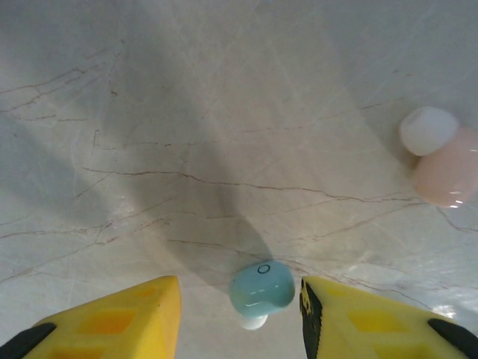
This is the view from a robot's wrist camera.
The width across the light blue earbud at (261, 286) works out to 0.8 inches.
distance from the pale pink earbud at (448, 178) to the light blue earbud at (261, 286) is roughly 2.4 inches
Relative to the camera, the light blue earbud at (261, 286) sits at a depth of 3.6 inches.
